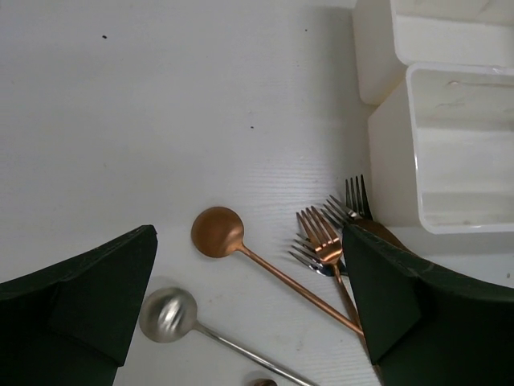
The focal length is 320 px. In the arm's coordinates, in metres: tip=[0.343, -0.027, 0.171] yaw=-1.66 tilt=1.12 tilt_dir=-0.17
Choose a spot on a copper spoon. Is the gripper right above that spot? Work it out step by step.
Copper spoon: pixel (218, 232)
Where the gripper would land: (229, 249)
Offset right in the picture ≈ -0.010 m
Offset up in the picture ≈ 0.016 m
Picture right, in the arm's axes = (cos(yaw), sin(yaw)) = (cos(-1.66), sin(-1.66)) = (-0.089, -0.996)
Picture up, in the arm's axes = (-sin(yaw), cos(yaw)) = (0.996, -0.089)
Move = offset right × picture right + offset up × picture up = -0.010 × (-0.089, -0.996) + 0.016 × (0.996, -0.089) = (0.017, 0.009) m
Target = tip + move = (0.343, -0.027) + (0.017, 0.009) = (0.360, -0.018) m
Distance to move = √(0.017² + 0.009²) = 0.019 m
Lined up (within 0.02 m)? 0.019 < 0.02, so yes
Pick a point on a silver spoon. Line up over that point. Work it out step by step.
Silver spoon: pixel (169, 314)
Where the gripper would land: (229, 249)
Offset right in the picture ≈ -0.051 m
Offset up in the picture ≈ -0.055 m
Picture right, in the arm's axes = (cos(yaw), sin(yaw)) = (cos(-1.66), sin(-1.66)) = (-0.089, -0.996)
Picture up, in the arm's axes = (-sin(yaw), cos(yaw)) = (0.996, -0.089)
Move = offset right × picture right + offset up × picture up = -0.051 × (-0.089, -0.996) + (-0.055) × (0.996, -0.089) = (-0.050, 0.056) m
Target = tip + move = (0.343, -0.027) + (-0.050, 0.056) = (0.293, 0.029) m
Distance to move = √((-0.050)² + 0.056²) = 0.075 m
Lined up before moving (within 0.02 m)? 0.075 ≥ 0.02, so no
